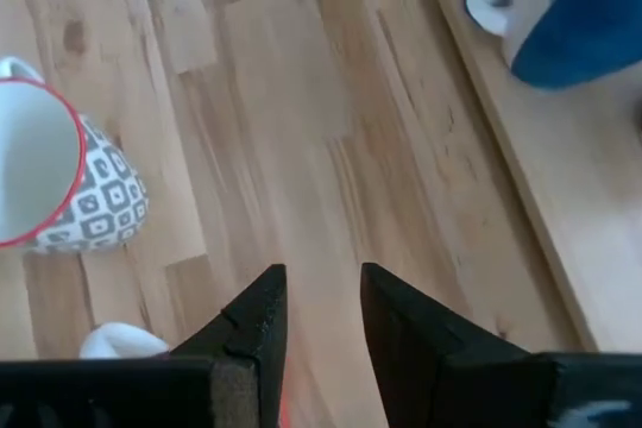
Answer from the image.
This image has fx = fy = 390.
Determine whether the blue mug @ (574, 39) lies to the left or right of the gripper fingers in image coordinates. right
in this photo, which way does the handle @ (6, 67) have to slide to end up at the blue mug @ (574, 39): right or left? right
To get to the blue mug @ (574, 39) in this view, which way must the red-rimmed mug @ (25, 182) slide, left or right? right
With respect to the red-rimmed mug @ (25, 182), does the handle appear down or up in the frame? up
Which direction in the image, down or up, should the blue mug @ (574, 39) be moved toward the red-rimmed mug @ (25, 182)? down
